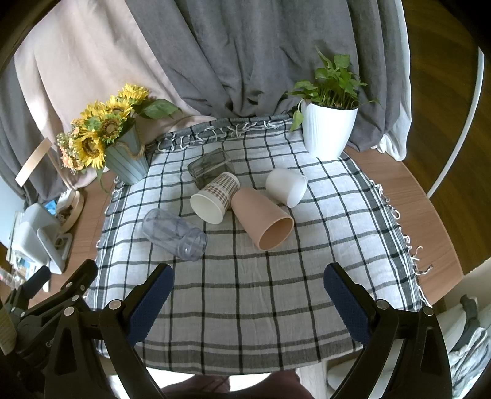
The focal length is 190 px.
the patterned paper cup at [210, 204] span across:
6.0 cm
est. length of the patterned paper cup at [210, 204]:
10.7 cm
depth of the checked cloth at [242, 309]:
27.5 cm
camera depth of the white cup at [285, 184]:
34.1 cm
